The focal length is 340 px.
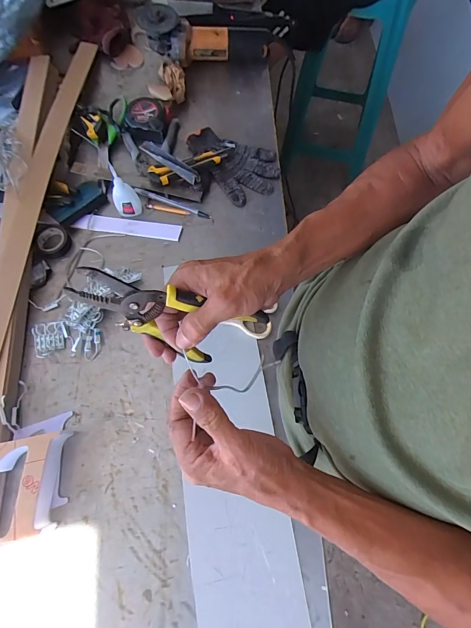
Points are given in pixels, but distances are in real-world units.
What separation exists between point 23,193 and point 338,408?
619mm

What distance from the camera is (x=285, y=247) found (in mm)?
308

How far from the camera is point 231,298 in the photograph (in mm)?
276

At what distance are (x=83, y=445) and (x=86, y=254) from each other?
32.1 centimetres

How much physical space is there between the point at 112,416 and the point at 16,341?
20.3 centimetres

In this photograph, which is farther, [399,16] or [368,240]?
[399,16]

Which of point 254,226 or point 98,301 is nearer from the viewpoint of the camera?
point 98,301

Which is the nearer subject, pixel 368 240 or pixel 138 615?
pixel 368 240

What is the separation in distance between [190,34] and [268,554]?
37.42 inches

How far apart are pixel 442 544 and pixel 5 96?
102.0cm

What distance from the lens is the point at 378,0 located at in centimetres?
94.7

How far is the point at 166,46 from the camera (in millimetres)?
716

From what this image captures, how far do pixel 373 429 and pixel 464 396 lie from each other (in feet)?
0.225

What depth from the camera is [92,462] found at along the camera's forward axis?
0.491 meters

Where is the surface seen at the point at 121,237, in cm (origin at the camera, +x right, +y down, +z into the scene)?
(-20.7, -13.8, 61.7)

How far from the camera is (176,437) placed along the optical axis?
0.964ft

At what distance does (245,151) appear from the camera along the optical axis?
0.677m

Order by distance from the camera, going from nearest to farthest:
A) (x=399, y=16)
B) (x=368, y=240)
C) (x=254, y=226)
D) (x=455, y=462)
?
(x=455, y=462)
(x=368, y=240)
(x=254, y=226)
(x=399, y=16)

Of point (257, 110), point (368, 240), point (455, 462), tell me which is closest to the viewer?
point (455, 462)

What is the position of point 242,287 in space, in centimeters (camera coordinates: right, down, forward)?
(0.6, -2.2, 28.2)

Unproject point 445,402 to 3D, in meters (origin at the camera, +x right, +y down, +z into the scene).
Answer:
(0.152, 0.064, 0.246)

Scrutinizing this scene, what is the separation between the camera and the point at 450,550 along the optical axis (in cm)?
27.3

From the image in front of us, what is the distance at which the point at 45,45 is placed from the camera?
75.9 cm
